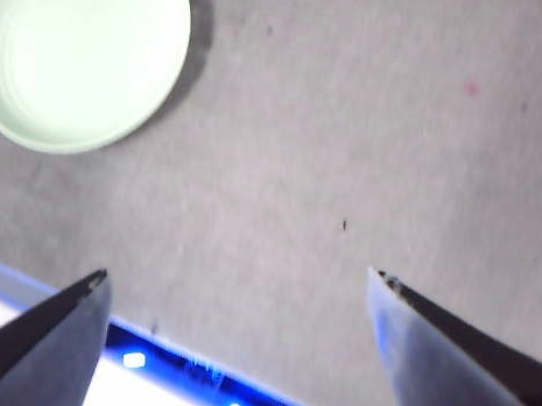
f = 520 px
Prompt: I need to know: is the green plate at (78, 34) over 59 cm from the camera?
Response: no

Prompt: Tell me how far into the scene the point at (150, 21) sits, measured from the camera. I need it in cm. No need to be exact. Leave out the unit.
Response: 44

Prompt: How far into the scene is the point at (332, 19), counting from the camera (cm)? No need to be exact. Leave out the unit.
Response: 41

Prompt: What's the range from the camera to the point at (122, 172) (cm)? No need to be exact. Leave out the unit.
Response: 42

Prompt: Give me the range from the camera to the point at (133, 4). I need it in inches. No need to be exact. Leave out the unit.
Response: 17

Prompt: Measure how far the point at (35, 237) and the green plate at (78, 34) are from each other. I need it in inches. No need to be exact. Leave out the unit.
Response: 7

